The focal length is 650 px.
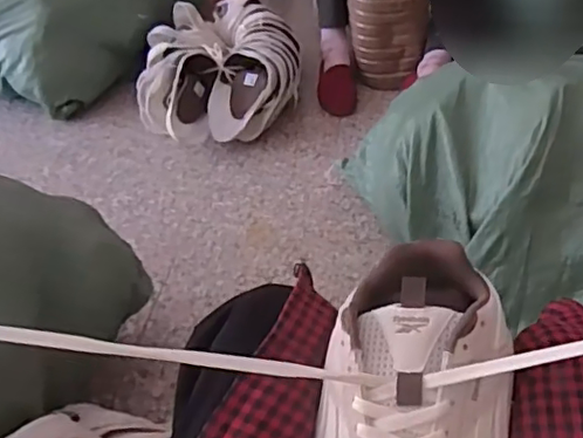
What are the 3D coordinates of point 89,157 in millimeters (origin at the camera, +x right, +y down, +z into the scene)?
(-419, -131, 1444)

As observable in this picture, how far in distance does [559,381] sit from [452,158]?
542mm

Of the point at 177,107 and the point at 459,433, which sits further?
the point at 177,107

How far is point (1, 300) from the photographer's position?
725mm

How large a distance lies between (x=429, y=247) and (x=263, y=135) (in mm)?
1037

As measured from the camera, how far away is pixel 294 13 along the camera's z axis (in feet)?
6.562

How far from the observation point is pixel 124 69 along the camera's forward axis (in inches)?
62.67

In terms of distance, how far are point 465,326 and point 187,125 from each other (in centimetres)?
110.8

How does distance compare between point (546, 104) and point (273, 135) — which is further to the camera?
point (273, 135)

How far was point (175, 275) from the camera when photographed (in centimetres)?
115.4

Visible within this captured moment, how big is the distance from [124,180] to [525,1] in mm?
952

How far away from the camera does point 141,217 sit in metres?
1.279

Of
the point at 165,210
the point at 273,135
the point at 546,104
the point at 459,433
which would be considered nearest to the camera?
the point at 459,433

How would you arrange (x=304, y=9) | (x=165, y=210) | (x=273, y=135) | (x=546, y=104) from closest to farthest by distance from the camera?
1. (x=546, y=104)
2. (x=165, y=210)
3. (x=273, y=135)
4. (x=304, y=9)

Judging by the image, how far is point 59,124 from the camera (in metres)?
1.518

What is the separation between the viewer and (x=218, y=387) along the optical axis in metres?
0.437

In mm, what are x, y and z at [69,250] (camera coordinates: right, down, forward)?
(-262, 36, 828)

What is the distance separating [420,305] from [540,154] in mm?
501

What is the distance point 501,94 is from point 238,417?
63.6 centimetres

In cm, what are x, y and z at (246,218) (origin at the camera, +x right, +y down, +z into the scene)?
(-8.1, -0.2, 124.6)

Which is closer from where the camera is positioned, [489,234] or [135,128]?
[489,234]

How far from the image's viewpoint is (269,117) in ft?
4.616

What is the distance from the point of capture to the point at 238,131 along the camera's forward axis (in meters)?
1.390
